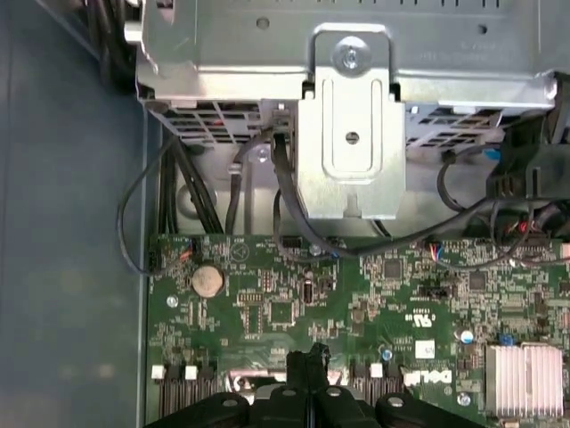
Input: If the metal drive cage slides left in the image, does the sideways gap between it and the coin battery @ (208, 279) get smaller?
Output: Yes.
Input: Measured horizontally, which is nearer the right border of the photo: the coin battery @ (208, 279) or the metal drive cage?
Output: The metal drive cage.
